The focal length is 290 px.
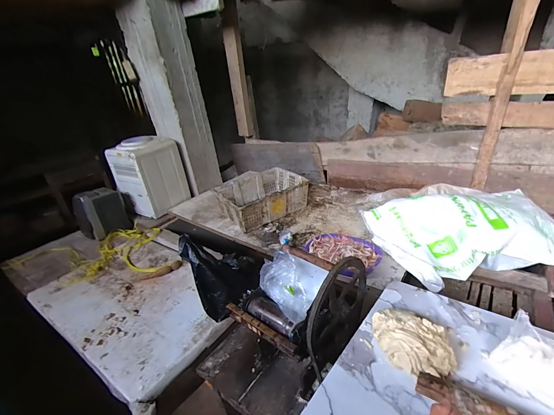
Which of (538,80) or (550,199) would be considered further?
(550,199)

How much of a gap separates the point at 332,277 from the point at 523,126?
127.4cm

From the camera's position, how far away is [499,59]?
3.938ft

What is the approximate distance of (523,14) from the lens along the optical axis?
1081 mm

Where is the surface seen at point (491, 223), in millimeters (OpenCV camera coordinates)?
(749, 57, 978)

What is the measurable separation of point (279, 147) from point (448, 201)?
120.2 cm

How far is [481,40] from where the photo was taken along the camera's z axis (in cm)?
204.3

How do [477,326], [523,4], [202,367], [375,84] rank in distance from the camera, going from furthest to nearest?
[375,84] > [523,4] > [202,367] > [477,326]

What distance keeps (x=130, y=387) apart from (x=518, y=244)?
4.351 ft

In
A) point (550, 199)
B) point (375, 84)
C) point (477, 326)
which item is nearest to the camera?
point (477, 326)

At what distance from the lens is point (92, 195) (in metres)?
1.723

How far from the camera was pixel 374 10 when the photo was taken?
2.218 meters

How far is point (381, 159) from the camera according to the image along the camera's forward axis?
65.35 inches

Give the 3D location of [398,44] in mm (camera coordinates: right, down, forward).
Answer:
(960, -1289, 2259)

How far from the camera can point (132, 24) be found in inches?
63.07

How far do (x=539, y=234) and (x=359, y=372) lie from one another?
33.11 inches

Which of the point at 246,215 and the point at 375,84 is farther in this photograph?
the point at 375,84

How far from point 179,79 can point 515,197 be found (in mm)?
1806

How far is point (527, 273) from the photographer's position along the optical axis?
3.307ft

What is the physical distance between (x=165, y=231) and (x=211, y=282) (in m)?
0.768

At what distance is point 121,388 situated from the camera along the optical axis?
854mm

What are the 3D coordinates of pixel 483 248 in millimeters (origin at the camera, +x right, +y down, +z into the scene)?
(718, 142, 974)

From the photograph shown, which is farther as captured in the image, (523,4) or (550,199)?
(550,199)
